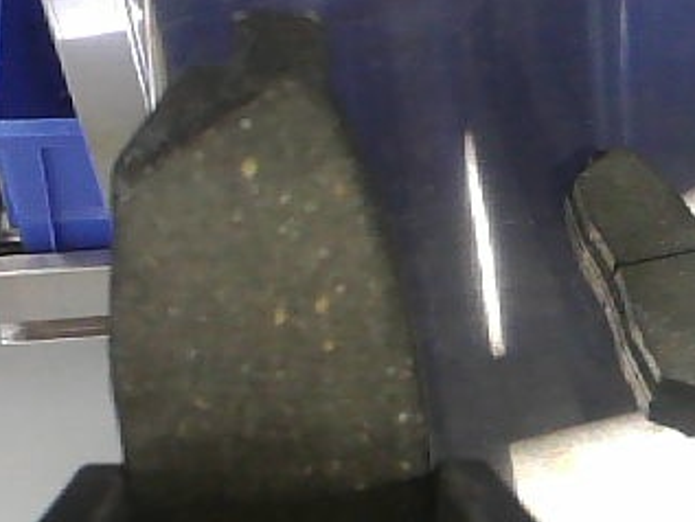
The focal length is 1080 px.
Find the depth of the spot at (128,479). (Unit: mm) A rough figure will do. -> Close to 112 millimeters.
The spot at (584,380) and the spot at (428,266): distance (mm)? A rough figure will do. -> I get 66 millimeters.
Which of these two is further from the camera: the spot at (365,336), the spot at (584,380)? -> Farther: the spot at (584,380)
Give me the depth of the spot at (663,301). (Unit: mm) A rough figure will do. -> I'd say 351 millimeters.
